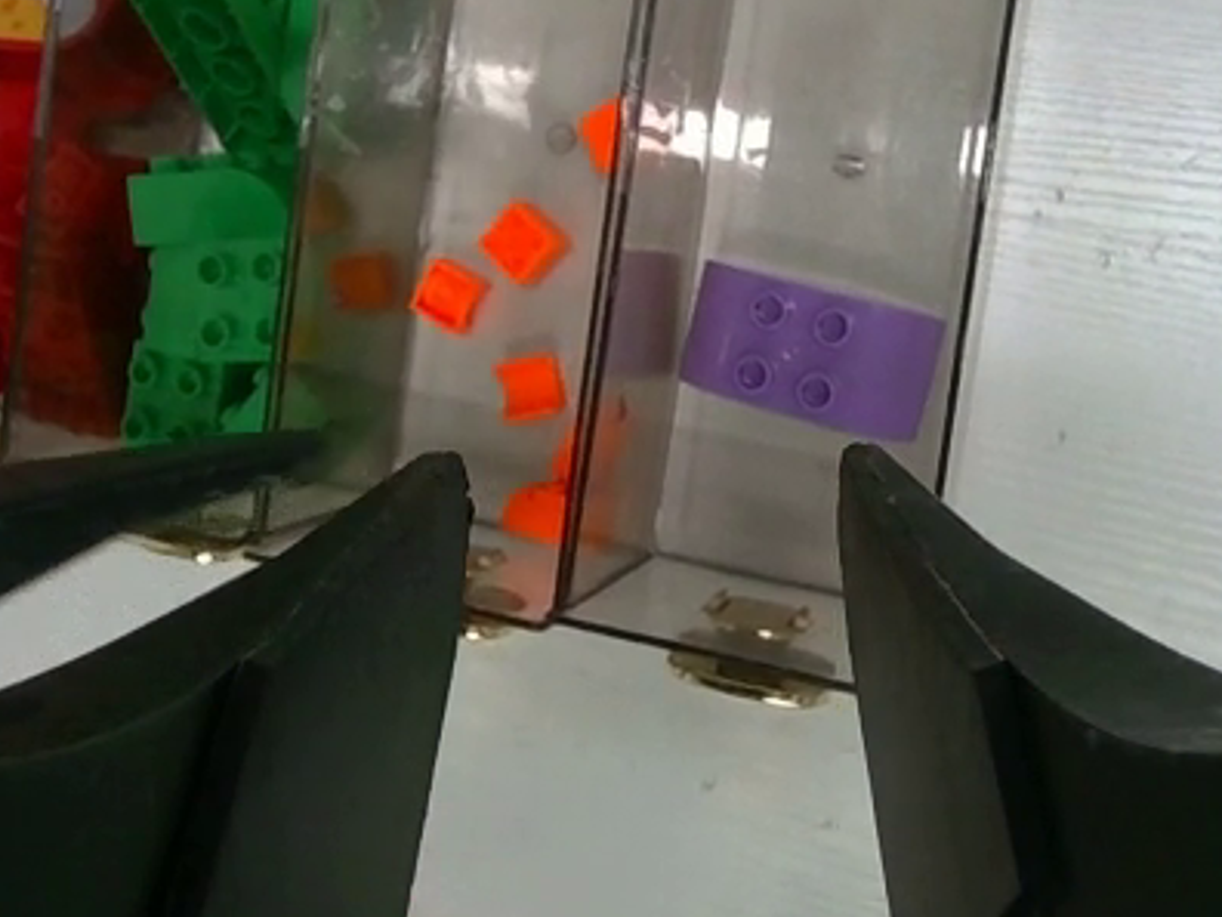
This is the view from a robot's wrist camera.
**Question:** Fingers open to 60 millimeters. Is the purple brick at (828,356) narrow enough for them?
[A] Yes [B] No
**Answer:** A

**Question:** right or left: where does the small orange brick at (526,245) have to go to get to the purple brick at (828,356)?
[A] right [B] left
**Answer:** A

